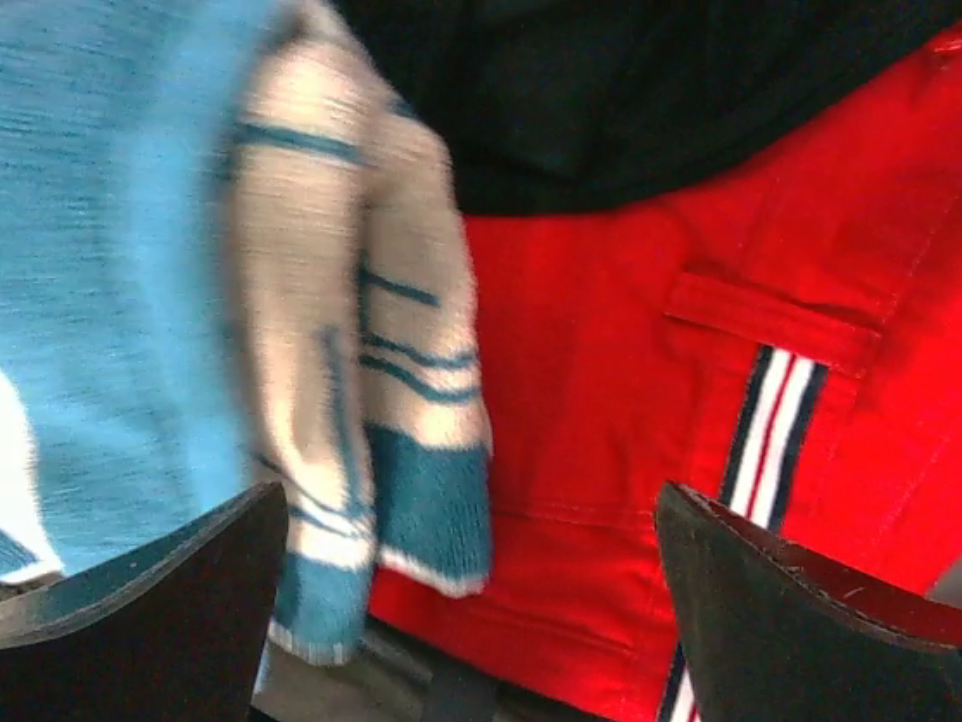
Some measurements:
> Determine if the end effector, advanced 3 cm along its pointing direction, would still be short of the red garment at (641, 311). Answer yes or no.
yes
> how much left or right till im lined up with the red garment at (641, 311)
right: 5 cm
